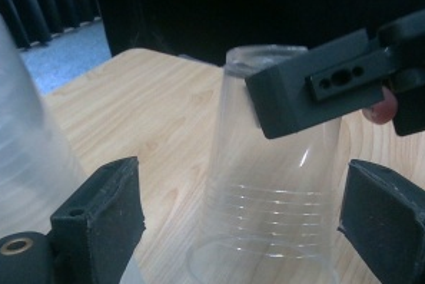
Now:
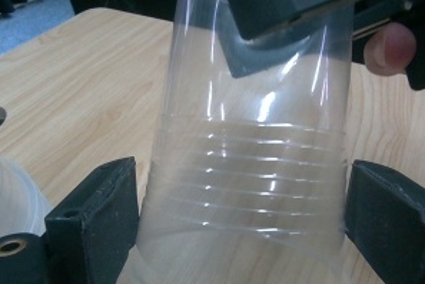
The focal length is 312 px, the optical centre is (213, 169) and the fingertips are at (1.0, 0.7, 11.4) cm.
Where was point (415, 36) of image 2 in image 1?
[396, 98]
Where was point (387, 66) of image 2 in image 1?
[378, 116]
